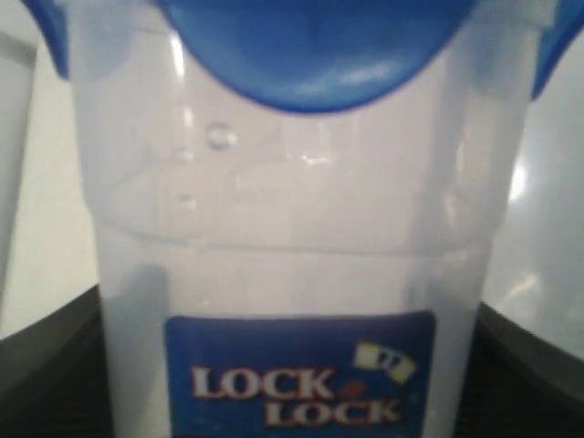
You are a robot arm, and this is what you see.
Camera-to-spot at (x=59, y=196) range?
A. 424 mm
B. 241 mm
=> A.
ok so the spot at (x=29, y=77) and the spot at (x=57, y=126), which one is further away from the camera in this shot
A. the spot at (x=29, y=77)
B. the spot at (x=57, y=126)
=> A.
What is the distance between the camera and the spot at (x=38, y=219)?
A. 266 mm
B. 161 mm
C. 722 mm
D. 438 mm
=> D.
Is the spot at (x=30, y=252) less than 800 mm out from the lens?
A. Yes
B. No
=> A.
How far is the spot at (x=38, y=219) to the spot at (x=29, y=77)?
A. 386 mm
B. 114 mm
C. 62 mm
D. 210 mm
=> D.
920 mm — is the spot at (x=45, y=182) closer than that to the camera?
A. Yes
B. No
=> A.
